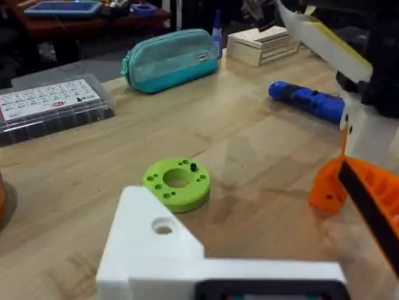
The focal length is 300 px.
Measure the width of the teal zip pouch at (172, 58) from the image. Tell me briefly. About 10.3 cm across.
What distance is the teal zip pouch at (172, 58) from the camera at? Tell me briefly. Maybe 64.2 cm.
